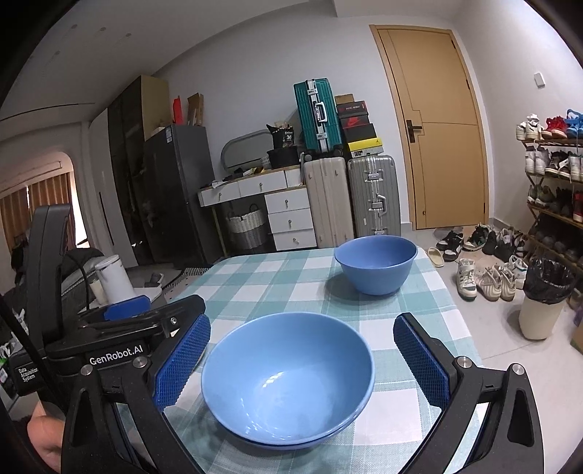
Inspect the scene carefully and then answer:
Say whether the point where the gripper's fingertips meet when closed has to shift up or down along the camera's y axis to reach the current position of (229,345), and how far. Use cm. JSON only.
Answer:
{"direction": "down", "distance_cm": 6.8}

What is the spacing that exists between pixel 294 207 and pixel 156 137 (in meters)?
1.540

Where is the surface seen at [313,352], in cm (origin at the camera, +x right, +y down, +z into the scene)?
(1.5, 12.2, 25.4)

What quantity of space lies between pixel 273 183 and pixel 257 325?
4.959 feet

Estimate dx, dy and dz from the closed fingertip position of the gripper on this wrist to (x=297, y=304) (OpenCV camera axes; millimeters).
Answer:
(-10, 69, 320)

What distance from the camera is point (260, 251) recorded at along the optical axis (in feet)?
6.290

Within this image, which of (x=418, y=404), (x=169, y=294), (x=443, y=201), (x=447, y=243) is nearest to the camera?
(x=418, y=404)

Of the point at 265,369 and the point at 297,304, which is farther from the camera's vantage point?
the point at 297,304

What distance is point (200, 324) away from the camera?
97 mm

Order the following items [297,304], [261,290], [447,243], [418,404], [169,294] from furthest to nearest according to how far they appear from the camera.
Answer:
1. [169,294]
2. [447,243]
3. [261,290]
4. [297,304]
5. [418,404]

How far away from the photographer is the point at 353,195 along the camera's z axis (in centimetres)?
152.4

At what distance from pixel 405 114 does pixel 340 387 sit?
2.133 metres

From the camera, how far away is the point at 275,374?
24.8 cm

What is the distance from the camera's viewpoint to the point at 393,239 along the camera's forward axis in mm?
466

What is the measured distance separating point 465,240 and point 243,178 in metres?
1.862

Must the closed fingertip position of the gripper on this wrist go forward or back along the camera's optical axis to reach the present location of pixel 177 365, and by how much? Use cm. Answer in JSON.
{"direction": "back", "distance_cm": 5.8}

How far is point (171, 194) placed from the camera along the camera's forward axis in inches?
71.16

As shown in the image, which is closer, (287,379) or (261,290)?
(287,379)

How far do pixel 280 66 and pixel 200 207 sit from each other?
1.598m

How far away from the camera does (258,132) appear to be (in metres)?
1.849

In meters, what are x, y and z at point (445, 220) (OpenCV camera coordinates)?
(1.415, -0.317, 1.863)

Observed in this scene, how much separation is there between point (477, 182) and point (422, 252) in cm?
189.7

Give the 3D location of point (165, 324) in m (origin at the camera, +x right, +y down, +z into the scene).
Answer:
(-0.086, 0.046, 0.117)

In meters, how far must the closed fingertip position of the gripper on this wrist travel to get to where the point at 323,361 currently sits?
0.153

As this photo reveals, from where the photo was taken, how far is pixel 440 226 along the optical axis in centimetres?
189.5

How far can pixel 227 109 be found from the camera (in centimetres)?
187.1
